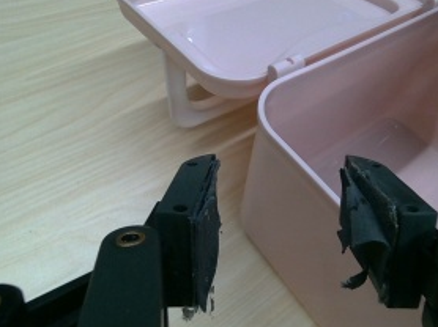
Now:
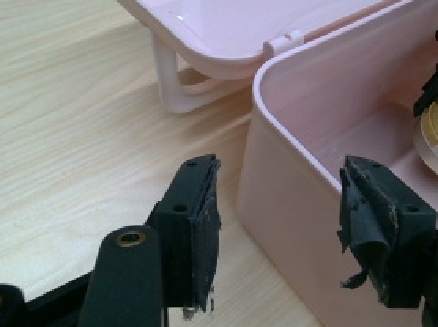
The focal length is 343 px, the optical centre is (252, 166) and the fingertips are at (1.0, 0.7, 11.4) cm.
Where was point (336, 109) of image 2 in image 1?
[335, 124]
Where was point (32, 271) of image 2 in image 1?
[47, 275]
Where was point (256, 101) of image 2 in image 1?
[260, 118]
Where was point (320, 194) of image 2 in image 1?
[319, 205]
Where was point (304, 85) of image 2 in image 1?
[305, 103]
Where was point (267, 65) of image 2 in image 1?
[271, 86]
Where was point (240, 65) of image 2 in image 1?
[245, 85]
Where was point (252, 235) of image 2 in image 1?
[255, 243]
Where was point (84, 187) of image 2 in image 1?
[96, 196]
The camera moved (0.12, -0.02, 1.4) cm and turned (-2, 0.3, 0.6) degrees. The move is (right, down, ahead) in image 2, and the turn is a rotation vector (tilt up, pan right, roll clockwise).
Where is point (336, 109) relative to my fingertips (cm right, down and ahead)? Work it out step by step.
Same point in image 1: (335, 124)
Lens distortion: small
Corrected for the turn = (335, 124) rotated by (2, -0.3, -0.6) degrees = (333, 111)
Parallax in x = 333 - 336 = -3 px, too small to triangulate
Depth ~ 25.6 cm
Right of the camera = (x - centre x) * depth / focal length = (336 - 252) * 25.6 / 343 = 6.3 cm
Down from the camera = (y - centre y) * depth / focal length = (109 - 166) * 25.6 / 343 = -4.3 cm
Offset = (right, down, depth) - fingertips = (6.3, -4.3, 25.6) - (1.0, 0.7, 11.4) = (5.3, -5.0, 14.2) cm
Between the fingers? no
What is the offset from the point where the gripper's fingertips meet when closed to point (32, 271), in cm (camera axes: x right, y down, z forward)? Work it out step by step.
Same point in image 1: (47, 275)
Lens distortion: small
Corrected for the turn = (47, 275) rotated by (2, -0.3, -0.6) degrees = (48, 264)
Parallax in x = 48 - 32 = 16 px
Pixels from centre = 48 - 252 = -204 px
Depth = (focal length * move right - pixels from centre * move ahead) / parallax = (343 * 0.12 - (-204) * 1.4) / 16 = (41.16 - (-285.6)) / 16 = 326.76 / 16 = 20.4 cm
Right of the camera = (x - centre x) * depth / focal length = (32 - 252) * 20.4 / 343 = -13.1 cm
Down from the camera = (y - centre y) * depth / focal length = (271 - 166) * 20.4 / 343 = 6.2 cm
Offset = (right, down, depth) - fingertips = (-13.1, 6.2, 20.4) - (1.0, 0.7, 11.4) = (-14.1, 5.5, 9.0) cm
Between the fingers? no
